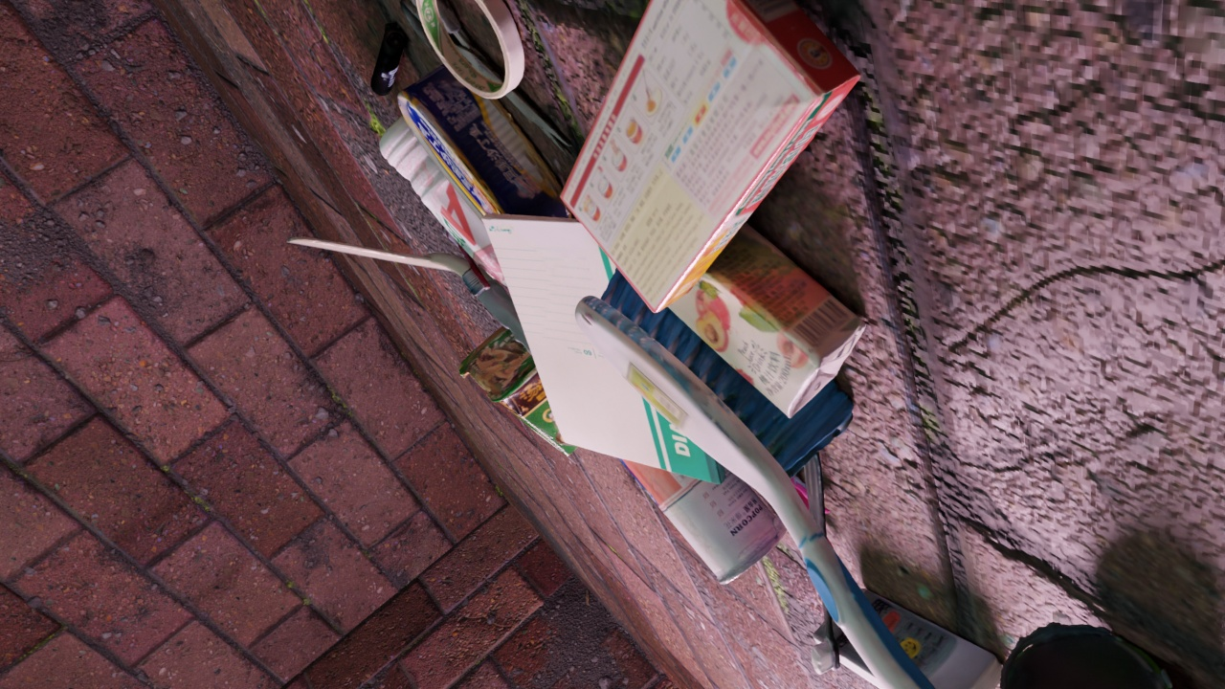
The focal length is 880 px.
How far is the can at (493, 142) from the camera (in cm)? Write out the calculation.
Edge pixels: (438, 68), (558, 217)
Physical size ≈ 14.1 cm
Size in pixels = √((558 - 438)² + (217 - 68)²) = 191 px
Depth = focal length × physical size / size in pixels = 880 × 14.1 / 191 = 65.0 cm
